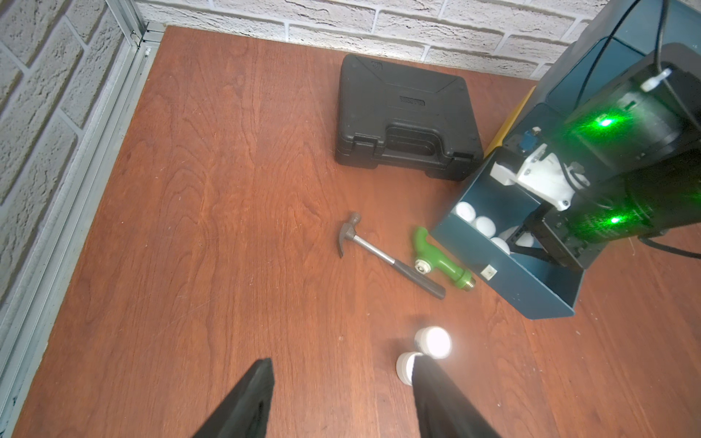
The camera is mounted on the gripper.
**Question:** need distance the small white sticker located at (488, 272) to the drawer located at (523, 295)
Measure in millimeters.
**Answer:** 51 mm

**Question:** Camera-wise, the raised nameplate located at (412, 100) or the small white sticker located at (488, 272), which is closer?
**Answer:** the small white sticker

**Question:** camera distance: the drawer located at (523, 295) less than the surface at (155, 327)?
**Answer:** nope

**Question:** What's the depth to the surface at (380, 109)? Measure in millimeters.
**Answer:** 381 mm

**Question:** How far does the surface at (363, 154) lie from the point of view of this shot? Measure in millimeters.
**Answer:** 383 mm

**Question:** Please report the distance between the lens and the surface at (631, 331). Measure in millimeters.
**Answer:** 372 mm

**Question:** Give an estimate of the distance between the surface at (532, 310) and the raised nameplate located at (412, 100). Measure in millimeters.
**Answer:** 341 mm

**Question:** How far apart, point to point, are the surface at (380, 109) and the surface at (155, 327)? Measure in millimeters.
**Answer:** 403 mm

